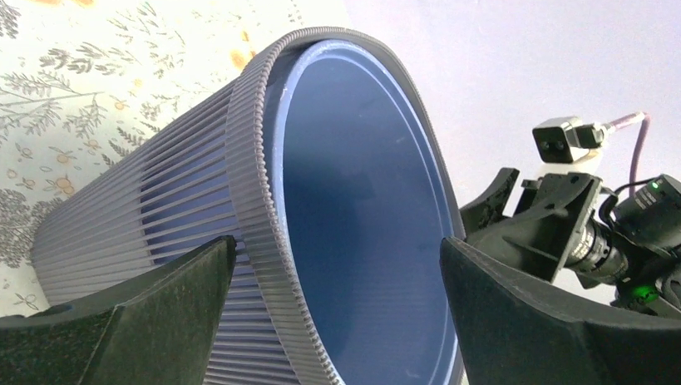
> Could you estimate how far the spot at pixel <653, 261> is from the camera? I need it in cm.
34.2 centimeters
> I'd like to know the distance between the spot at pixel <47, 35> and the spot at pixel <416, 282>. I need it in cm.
43.3 centimeters
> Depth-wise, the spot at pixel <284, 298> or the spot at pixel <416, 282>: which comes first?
the spot at pixel <284, 298>
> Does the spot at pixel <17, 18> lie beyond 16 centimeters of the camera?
yep
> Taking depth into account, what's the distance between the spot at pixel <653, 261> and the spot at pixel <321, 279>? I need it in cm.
32.9 centimeters
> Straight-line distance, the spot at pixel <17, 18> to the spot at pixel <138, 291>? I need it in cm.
40.0 centimeters
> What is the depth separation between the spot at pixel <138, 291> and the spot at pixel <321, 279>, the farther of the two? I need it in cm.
28.7 centimeters
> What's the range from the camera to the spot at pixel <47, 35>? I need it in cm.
35.4 centimeters
